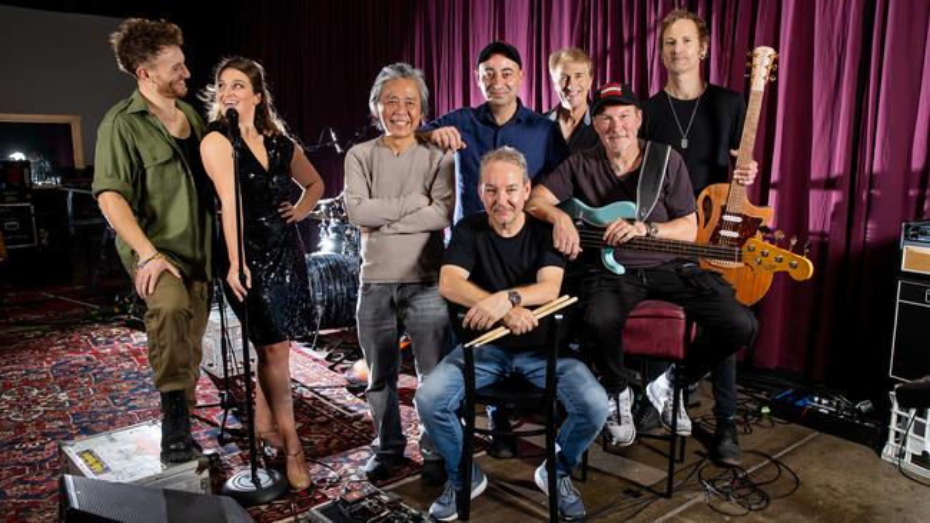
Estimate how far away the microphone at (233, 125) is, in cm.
232.4
